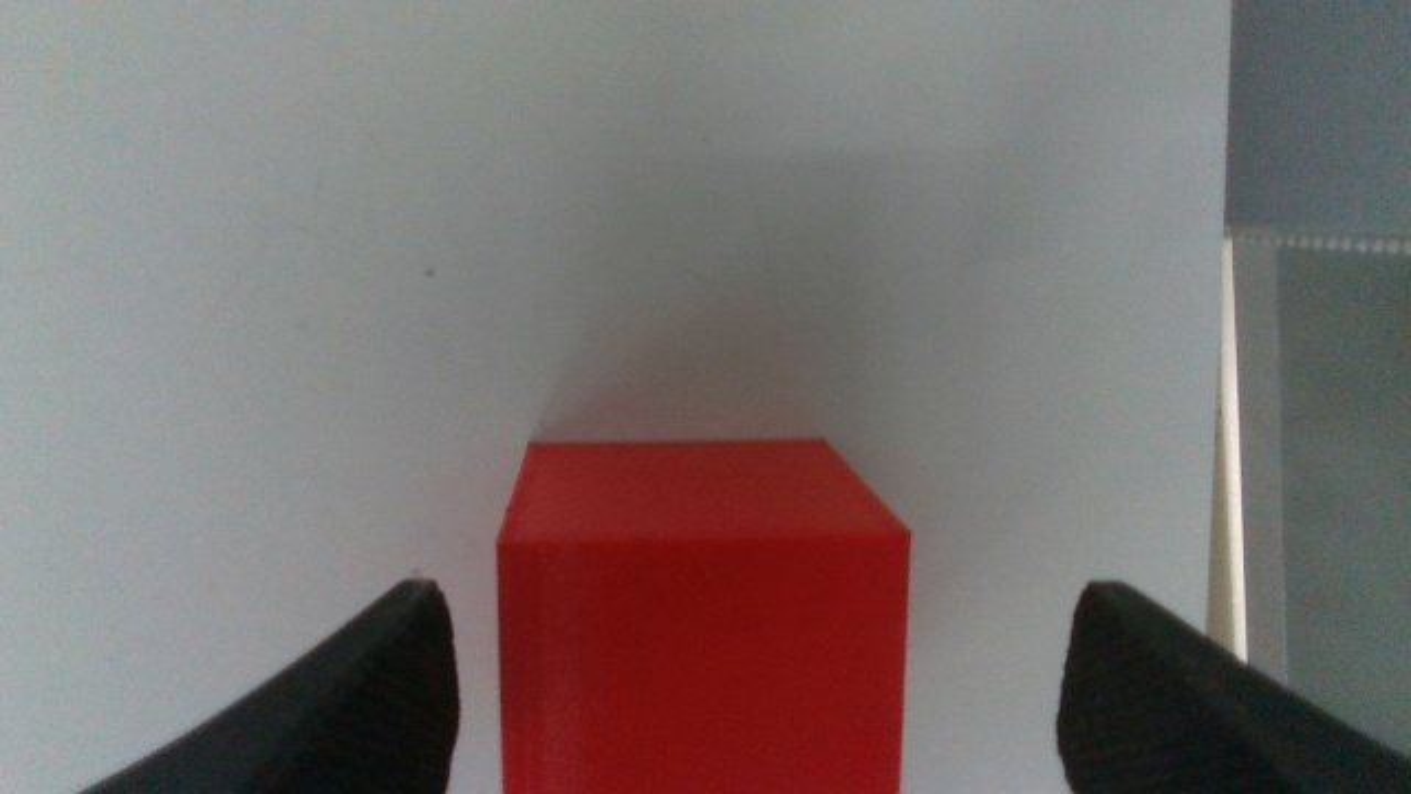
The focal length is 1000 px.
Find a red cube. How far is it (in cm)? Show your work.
Location: (702, 607)
Opposite edges: (499, 616), (907, 616)
Size in the image = 907 - 499 = 408 px
True size ≈ 5.1 cm
Depth = focal length * true size / size in the image = 1000 * 5.1 / 408 = 12.5 cm
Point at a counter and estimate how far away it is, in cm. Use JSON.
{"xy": [285, 263], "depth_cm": 15.5}
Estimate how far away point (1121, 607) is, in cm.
10.8
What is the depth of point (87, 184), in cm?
14.9
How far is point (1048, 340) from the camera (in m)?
0.170
